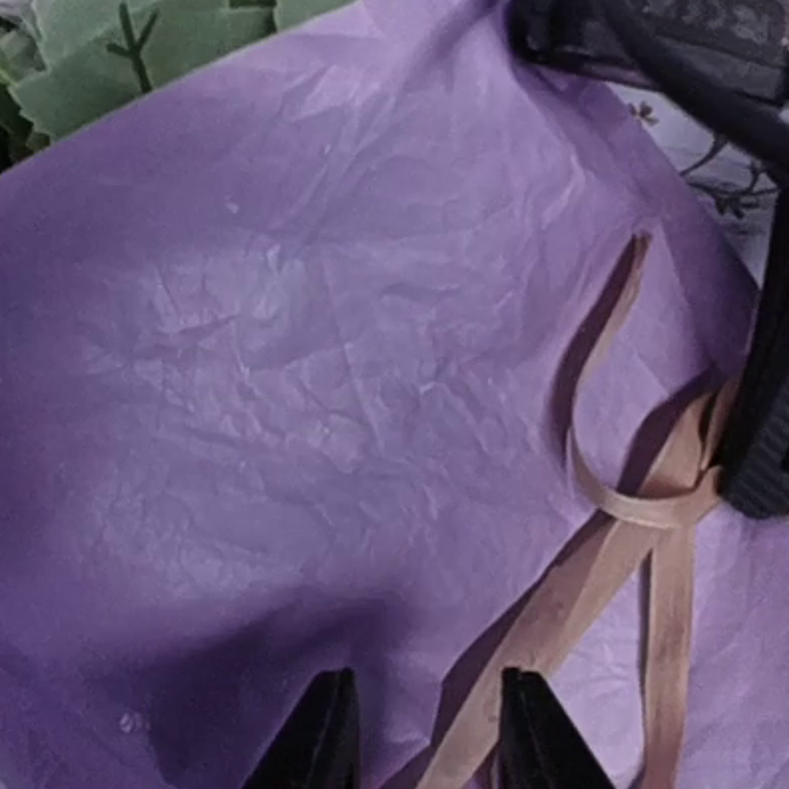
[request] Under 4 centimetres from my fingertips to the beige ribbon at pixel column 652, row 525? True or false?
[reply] False.
